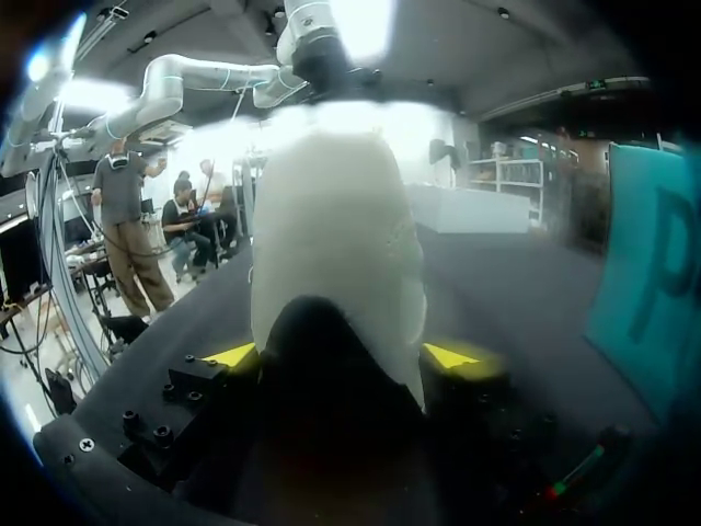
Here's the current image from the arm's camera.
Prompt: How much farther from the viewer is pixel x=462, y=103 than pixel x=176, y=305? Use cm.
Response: 337.4 centimetres

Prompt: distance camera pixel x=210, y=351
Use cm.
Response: 14.1 centimetres

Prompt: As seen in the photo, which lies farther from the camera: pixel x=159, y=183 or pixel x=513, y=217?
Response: pixel x=159, y=183

